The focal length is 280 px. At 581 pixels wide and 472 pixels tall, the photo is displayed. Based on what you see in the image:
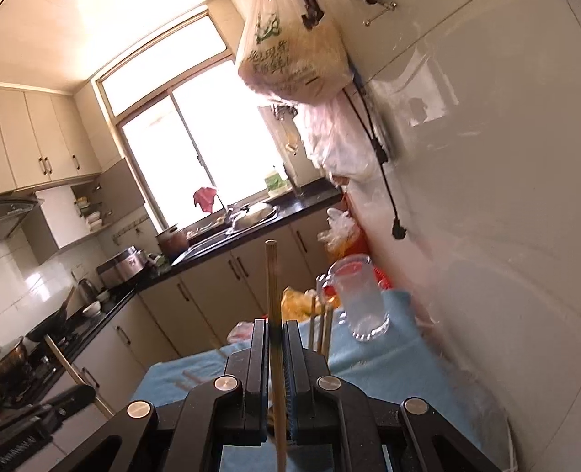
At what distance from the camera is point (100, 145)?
187.9cm

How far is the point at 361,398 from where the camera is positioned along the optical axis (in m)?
0.068

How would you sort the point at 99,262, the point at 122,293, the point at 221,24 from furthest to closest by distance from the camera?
the point at 99,262, the point at 221,24, the point at 122,293

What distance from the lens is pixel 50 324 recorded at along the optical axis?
1023 mm

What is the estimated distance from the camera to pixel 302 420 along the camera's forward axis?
2.51 inches

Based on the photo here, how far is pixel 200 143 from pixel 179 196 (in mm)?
466

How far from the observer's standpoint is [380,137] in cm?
55.8

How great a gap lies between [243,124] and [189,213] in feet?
2.745

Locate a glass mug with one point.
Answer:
(360, 299)

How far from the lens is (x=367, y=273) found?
0.480 meters

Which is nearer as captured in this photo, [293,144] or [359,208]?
[359,208]

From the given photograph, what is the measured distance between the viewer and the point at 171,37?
1.774 meters

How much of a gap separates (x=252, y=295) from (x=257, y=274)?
5.43 inches

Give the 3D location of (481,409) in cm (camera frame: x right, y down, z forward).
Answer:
(37.3, 31.7, 36.4)

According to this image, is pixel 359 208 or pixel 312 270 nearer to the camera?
pixel 359 208

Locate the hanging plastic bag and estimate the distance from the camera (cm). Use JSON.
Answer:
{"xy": [291, 60], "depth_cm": 46.8}

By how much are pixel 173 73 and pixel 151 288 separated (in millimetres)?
1696

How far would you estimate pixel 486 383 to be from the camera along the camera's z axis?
407mm

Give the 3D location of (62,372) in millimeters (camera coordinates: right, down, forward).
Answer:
(-1001, 590, 823)
